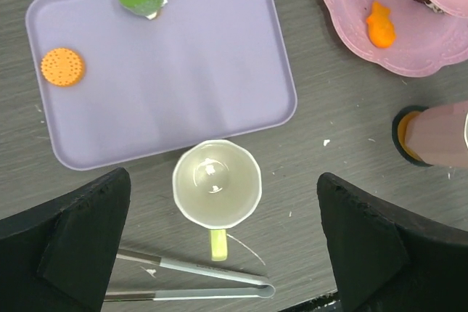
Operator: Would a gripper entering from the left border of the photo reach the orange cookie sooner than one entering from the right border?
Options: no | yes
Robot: yes
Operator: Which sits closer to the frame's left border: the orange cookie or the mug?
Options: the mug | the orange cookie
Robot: the orange cookie
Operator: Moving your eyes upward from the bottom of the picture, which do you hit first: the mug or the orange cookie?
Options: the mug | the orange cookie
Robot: the mug
